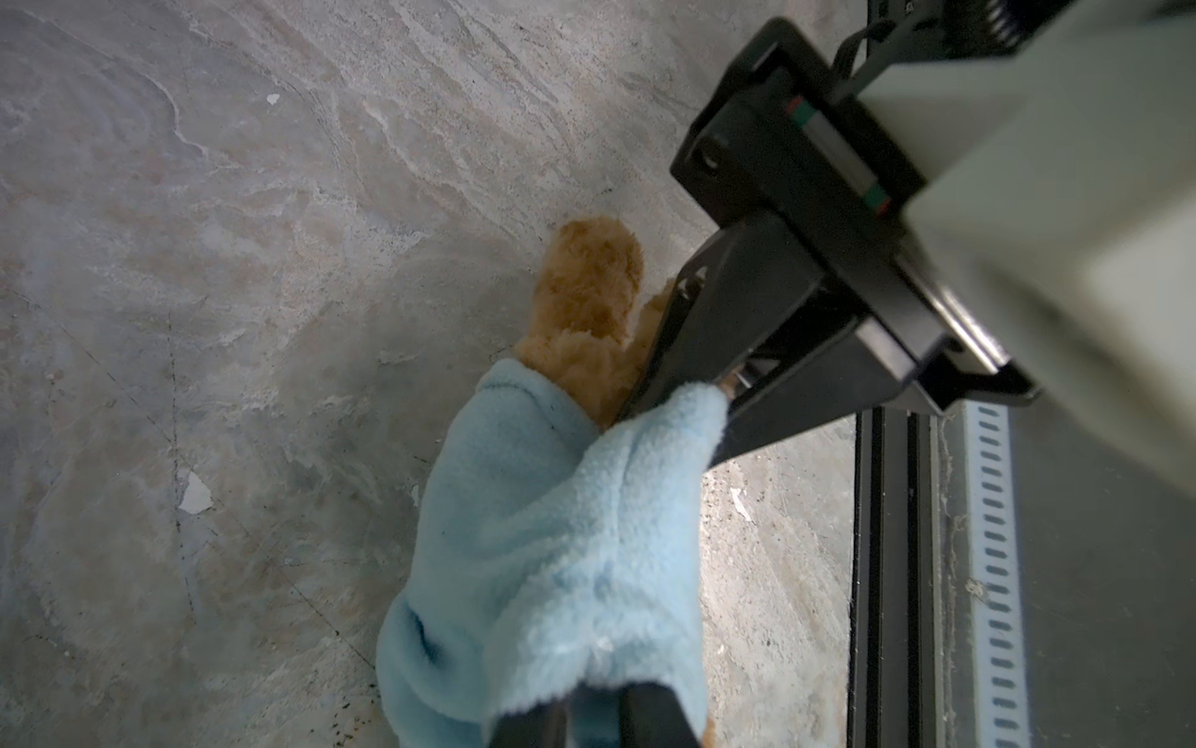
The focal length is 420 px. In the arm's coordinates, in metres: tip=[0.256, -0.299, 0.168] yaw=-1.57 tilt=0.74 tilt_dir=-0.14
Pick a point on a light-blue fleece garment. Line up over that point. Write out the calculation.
Light-blue fleece garment: at (550, 518)
Spot straight below the gripper: (585, 628)
Offset right in the picture ≈ -0.008 m
Offset up in the picture ≈ 0.022 m
Picture right, in the arm's axes = (cos(yaw), sin(yaw)) = (cos(-1.57), sin(-1.57)) = (0.001, -1.000)
Picture up, in the arm's axes = (-sin(yaw), cos(yaw)) = (1.000, 0.001)
Move = offset right × picture right + offset up × picture up = -0.008 × (0.001, -1.000) + 0.022 × (1.000, 0.001) = (0.022, 0.008) m
Target = tip + move = (0.256, -0.299) + (0.022, 0.008) = (0.278, -0.291) m
Length of the move = √(0.022² + 0.008²) = 0.023 m
Lined up before moving (within 0.02 m)? 0.023 ≥ 0.02, so no
